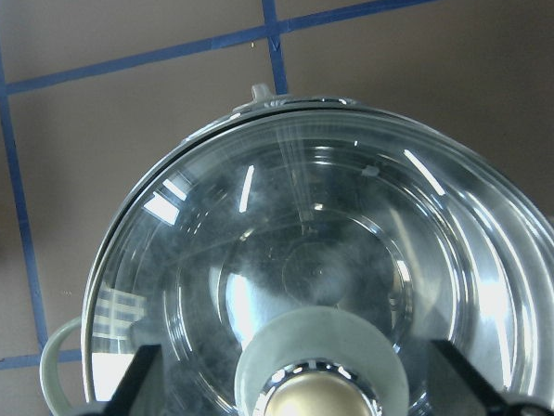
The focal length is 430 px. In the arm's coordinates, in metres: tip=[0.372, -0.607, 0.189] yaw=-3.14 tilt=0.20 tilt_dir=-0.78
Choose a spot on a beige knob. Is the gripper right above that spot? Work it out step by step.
Beige knob: pixel (315, 393)
Going straight down, the gripper lands at: (291, 351)
Offset right in the image ≈ 0.009 m
Offset up in the image ≈ -0.007 m
Image right, in the arm's axes = (cos(yaw), sin(yaw)) = (cos(-3.14), sin(-3.14)) = (-1.000, -0.002)
Image up, in the arm's axes = (-sin(yaw), cos(yaw)) = (0.002, -1.000)
Move = offset right × image right + offset up × image up = 0.009 × (-1.000, -0.002) + (-0.007) × (0.002, -1.000) = (-0.009, 0.007) m
New position = tip + move = (0.372, -0.607) + (-0.009, 0.007) = (0.363, -0.600) m
Distance to move = √((-0.009)² + 0.007²) = 0.011 m
Lined up (within 0.02 m)? 0.011 < 0.02, so yes
